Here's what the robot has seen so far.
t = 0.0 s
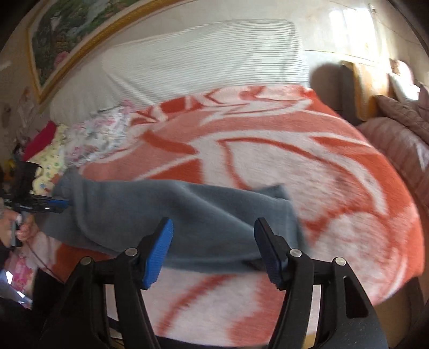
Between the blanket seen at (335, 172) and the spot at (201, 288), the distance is 27.6 centimeters.
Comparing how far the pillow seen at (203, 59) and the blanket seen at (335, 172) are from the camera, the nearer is the blanket.
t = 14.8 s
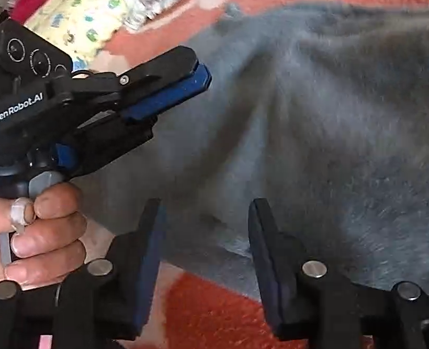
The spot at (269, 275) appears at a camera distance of 8.6 centimeters.
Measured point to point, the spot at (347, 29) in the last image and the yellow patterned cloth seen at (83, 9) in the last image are 54.7 centimeters apart.
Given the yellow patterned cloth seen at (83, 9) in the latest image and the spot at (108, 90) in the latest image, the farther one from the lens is the yellow patterned cloth seen at (83, 9) in the latest image.
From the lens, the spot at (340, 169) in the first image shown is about 23.0 centimeters away.
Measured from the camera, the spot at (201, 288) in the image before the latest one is 16.5 centimeters away.
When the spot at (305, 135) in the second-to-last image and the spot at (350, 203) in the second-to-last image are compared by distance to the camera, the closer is the spot at (350, 203) in the second-to-last image.
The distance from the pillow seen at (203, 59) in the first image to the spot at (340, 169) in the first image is 61.2 centimeters.
